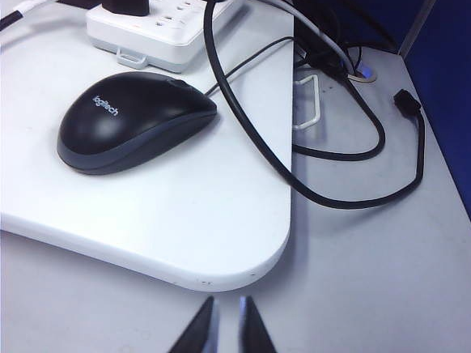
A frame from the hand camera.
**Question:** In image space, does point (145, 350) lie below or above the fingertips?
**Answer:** below

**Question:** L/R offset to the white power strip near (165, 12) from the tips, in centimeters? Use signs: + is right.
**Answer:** -8.5

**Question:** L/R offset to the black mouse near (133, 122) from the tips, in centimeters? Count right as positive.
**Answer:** -7.0

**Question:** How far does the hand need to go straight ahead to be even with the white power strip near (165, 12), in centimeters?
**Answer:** 28.8

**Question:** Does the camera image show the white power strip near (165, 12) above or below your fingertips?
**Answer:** above

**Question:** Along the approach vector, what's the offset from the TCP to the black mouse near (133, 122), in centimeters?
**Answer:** 13.2

